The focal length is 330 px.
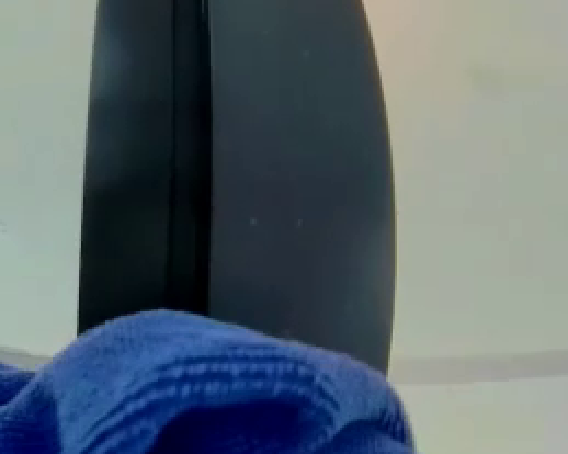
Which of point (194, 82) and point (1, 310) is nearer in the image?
point (194, 82)

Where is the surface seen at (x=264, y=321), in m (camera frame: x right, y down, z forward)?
(-0.005, 0.032, 0.114)

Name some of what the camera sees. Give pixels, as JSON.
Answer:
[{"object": "cloth", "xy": [145, 430]}]

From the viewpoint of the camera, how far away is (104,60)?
0.119 metres

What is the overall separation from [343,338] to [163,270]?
0.224 ft

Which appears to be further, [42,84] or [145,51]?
[42,84]

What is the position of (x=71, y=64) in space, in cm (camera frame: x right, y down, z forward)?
(-14.0, -12.6, 19.7)

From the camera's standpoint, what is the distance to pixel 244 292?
4.45 inches

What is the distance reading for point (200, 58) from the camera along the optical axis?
0.124 meters

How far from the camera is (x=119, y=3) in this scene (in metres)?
0.124

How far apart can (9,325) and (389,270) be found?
22.0cm

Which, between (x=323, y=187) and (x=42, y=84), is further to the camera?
(x=42, y=84)

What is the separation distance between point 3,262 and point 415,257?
0.278m

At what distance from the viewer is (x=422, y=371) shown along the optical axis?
228 millimetres

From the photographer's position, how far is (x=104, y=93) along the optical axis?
117 mm

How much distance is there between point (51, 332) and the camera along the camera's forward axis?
0.545 feet

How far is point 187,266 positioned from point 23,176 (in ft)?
0.529

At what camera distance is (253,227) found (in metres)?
0.117
